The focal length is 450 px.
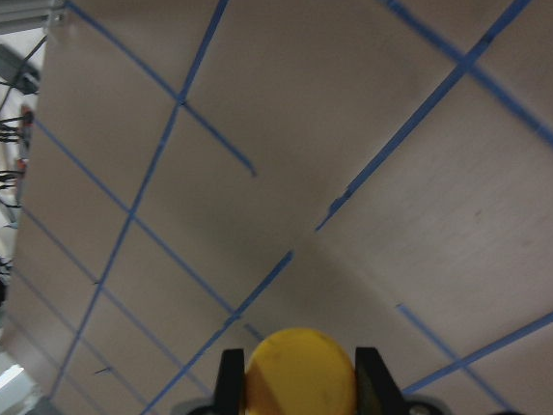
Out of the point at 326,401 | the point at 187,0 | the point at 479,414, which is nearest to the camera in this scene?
the point at 326,401

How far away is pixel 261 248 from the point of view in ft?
2.053

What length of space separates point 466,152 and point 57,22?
56.5cm

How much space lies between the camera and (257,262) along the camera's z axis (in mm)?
642

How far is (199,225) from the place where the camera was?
668 millimetres

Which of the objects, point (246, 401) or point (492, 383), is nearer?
point (246, 401)

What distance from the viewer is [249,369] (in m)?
0.153

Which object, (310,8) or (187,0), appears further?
(187,0)

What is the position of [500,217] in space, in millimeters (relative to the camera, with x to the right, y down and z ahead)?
(220, 10, 446)

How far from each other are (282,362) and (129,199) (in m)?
0.623

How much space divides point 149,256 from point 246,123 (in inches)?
13.51

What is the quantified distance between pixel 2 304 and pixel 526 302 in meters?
1.359

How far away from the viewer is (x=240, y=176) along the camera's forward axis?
0.586 m

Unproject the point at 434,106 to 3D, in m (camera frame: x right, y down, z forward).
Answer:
(0.150, -0.095, 0.430)

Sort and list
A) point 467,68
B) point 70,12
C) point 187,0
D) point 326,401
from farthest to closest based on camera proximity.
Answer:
point 70,12 → point 187,0 → point 467,68 → point 326,401

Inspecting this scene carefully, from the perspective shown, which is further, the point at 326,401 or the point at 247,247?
the point at 247,247

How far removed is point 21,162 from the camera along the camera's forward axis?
36.86 inches

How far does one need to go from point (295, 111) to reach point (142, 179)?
11.79 inches

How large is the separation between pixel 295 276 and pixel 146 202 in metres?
0.270

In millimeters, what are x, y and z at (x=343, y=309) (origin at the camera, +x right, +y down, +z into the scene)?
(89, 136, 601)

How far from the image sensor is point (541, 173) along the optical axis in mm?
410

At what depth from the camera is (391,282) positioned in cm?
54.4

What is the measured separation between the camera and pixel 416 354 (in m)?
0.574
